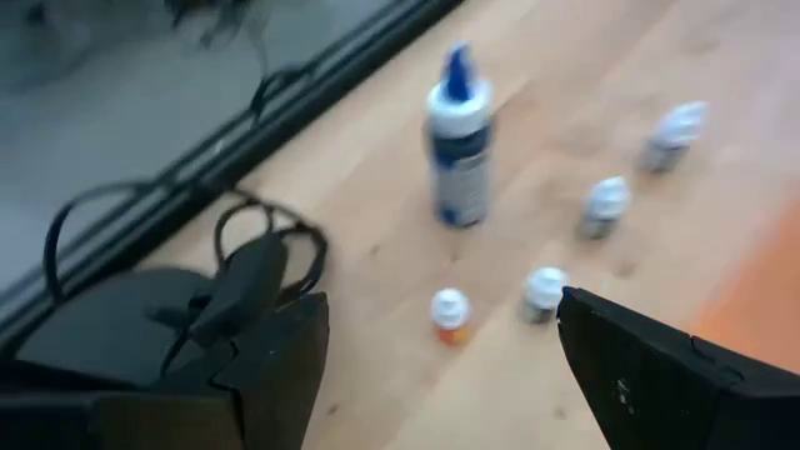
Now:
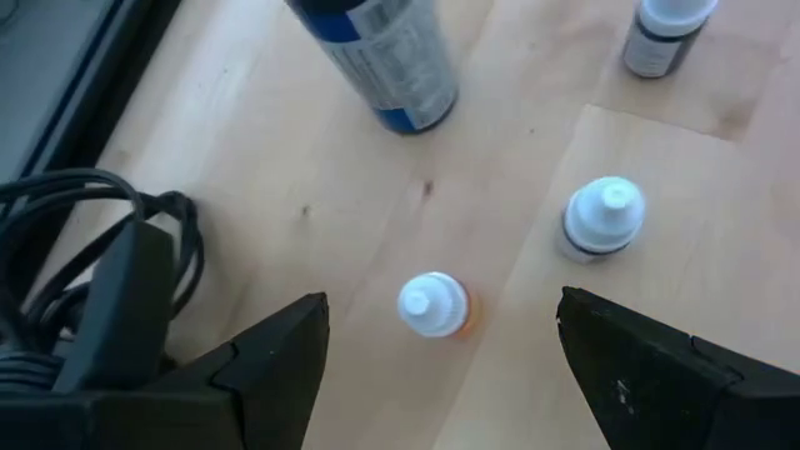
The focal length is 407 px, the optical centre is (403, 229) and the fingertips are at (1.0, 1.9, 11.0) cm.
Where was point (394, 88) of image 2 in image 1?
[458, 198]
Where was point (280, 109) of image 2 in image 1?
[378, 185]
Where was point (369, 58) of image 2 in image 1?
[454, 179]
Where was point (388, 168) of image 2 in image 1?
[433, 240]
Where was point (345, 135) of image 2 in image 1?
[413, 214]
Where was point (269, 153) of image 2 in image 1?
[363, 208]
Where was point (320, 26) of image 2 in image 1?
[438, 156]
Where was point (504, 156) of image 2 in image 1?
[502, 254]
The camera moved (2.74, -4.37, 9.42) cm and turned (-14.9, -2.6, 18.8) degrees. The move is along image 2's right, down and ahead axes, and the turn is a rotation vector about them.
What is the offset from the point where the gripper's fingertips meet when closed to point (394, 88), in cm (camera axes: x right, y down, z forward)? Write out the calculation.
Match in image 1: (458, 198)
Lens distortion: small
Without the rotation = (458, 198) rotated by (14.9, 2.6, -18.8) degrees = (449, 67)
Parallax in x = 449 - 394 = 55 px
Pixels from centre = 449 - 403 = 46 px
Depth = (focal length * move right - pixels from centre * move ahead) / parallax = (407 * 2.74 - 46 * 9.42) / 55 = (1115.18 - 433.32) / 55 = 681.86 / 55 = 12.4 cm
Right of the camera = (x - centre x) * depth / focal length = (394 - 403) * 12.4 / 407 = -0.3 cm
Down from the camera = (y - centre y) * depth / focal length = (88 - 229) * 12.4 / 407 = -4.3 cm
From the fingertips = (right, down, depth) - fingertips = (-0.3, -4.3, 12.4) - (1.0, 1.9, 11.0) = (-1.3, -6.2, 1.4) cm
Between the fingers? no
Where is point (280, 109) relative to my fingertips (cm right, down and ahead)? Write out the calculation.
Match in image 1: (378, 185)
Lens distortion: small
Without the rotation = (378, 185) rotated by (14.9, 2.6, -18.8) degrees = (364, 83)
Parallax in x = 364 - 280 = 84 px
Pixels from centre = 364 - 403 = -39 px
Depth = (focal length * move right - pixels from centre * move ahead) / parallax = (407 * 2.74 - (-39) * 9.42) / 84 = (1115.18 - (-367.38)) / 84 = 1482.56 / 84 = 17.6 cm
Right of the camera = (x - centre x) * depth / focal length = (280 - 403) * 17.6 / 407 = -5.3 cm
Down from the camera = (y - centre y) * depth / focal length = (109 - 229) * 17.6 / 407 = -5.2 cm
From the fingertips = (right, down, depth) - fingertips = (-5.3, -5.2, 17.6) - (1.0, 1.9, 11.0) = (-6.3, -7.1, 6.6) cm
Between the fingers? no
